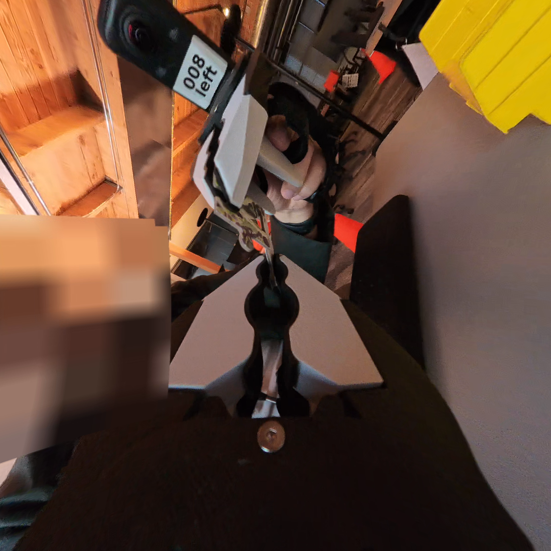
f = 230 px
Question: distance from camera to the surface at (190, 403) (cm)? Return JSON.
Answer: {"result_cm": 6.0}

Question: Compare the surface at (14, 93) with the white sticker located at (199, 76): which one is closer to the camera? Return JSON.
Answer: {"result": "white sticker located at (199, 76)"}

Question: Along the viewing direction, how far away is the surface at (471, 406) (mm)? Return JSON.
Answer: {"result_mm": 154}

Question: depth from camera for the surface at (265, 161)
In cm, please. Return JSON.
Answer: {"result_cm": 13.1}

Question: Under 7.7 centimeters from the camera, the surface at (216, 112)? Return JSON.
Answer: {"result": false}

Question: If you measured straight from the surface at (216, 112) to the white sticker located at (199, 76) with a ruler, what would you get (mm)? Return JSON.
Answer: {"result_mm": 43}

